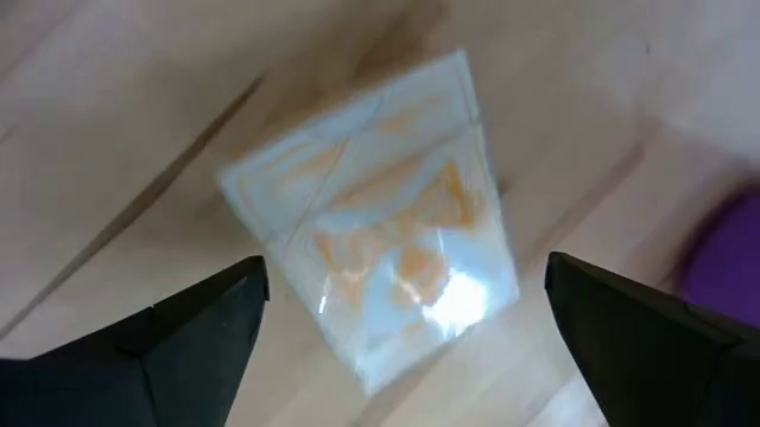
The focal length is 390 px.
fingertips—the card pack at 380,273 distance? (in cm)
~0.9 centimetres
